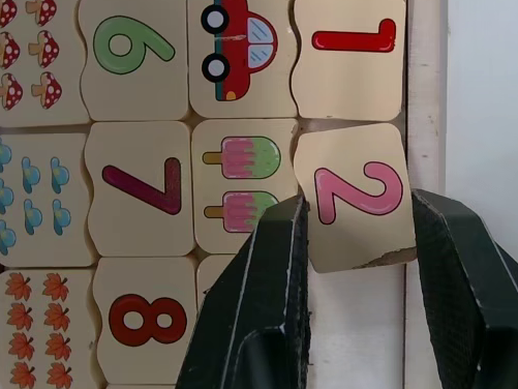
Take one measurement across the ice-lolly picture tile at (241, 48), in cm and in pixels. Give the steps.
True size ≈ 2.7 cm
Edges: (190, 49), (296, 47)
Size in the image = √((296 - 190)² + (49 - 47)²) = 106 px
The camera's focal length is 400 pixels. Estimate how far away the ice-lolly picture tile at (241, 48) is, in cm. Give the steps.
Distance from the camera = focal length · true size / size in the image = 400 · 2.7 / 106 = 10.2 cm
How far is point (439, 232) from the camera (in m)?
0.082
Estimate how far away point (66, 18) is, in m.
0.104
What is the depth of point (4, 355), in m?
0.111
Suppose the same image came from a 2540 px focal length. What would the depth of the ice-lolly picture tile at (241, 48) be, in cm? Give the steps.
Distance from the camera = focal length · true size / size in the image = 2540 · 2.7 / 106 = 64.7 cm
